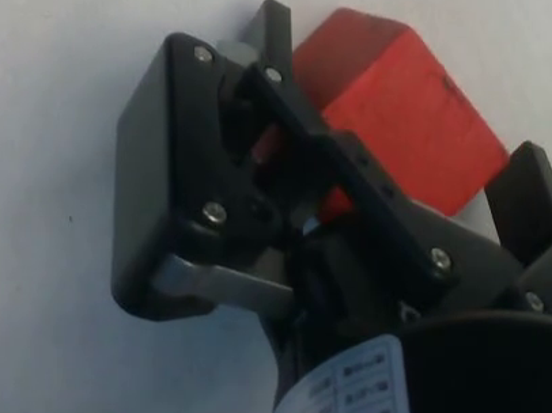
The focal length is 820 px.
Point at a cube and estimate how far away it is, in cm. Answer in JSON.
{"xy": [401, 106], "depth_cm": 20.5}
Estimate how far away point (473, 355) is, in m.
0.118
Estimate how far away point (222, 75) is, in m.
0.184
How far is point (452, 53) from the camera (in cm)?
25.7
